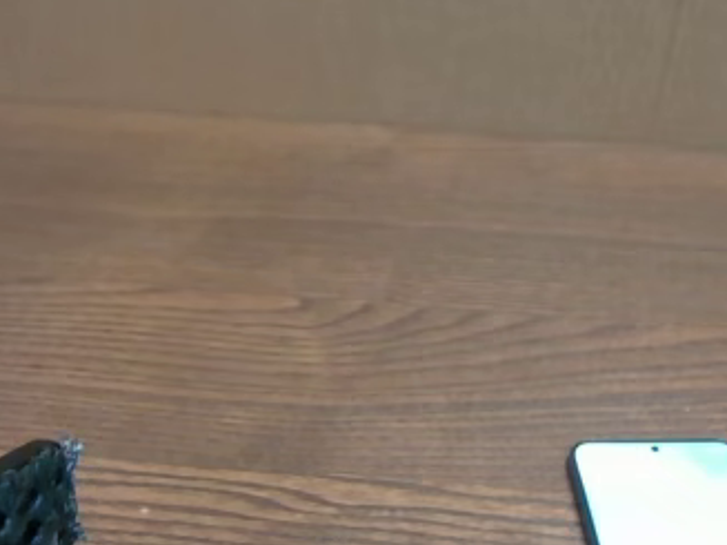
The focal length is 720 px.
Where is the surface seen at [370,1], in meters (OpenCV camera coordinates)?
(0.006, -0.220, 0.576)

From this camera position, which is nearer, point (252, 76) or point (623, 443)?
point (623, 443)

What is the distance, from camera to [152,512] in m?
0.300

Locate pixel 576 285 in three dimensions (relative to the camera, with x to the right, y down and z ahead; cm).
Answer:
(12.9, 0.8, 42.8)

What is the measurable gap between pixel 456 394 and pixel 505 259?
0.127 meters

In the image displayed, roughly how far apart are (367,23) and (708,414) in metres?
0.402

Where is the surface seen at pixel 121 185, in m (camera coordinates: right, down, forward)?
(-0.173, -0.063, 0.534)

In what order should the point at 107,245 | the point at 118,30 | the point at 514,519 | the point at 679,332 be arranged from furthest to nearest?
the point at 118,30 > the point at 107,245 > the point at 679,332 > the point at 514,519

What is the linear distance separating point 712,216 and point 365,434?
0.320 metres

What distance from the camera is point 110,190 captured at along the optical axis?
527 millimetres

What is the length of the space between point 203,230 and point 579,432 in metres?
0.272

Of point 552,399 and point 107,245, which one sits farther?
point 107,245

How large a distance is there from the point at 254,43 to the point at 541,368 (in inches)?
15.22

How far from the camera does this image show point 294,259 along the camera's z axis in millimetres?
452

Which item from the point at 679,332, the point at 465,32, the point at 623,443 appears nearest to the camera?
the point at 623,443

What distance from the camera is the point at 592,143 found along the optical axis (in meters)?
0.601

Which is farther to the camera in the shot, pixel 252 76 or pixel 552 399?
pixel 252 76

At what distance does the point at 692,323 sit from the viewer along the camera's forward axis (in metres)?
0.396

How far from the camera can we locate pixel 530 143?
59.9cm

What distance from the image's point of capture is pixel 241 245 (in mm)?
464

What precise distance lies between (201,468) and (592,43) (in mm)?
449

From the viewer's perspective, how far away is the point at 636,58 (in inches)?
22.46

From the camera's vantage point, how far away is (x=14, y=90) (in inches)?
26.12
